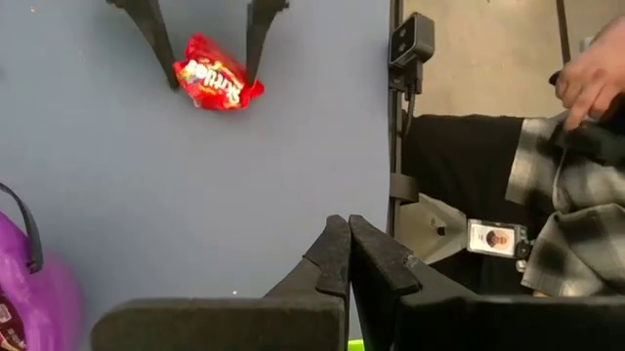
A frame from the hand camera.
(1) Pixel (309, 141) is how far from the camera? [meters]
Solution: It's 0.315 meters away.
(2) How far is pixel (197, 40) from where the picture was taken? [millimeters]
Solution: 276 millimeters or so.
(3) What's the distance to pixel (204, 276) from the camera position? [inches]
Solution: About 10.2 inches.
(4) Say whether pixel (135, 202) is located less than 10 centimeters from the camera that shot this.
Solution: No
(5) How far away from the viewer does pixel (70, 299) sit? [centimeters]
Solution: Looks like 20.9 centimeters.
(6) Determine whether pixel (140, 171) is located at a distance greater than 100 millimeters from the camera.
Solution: Yes
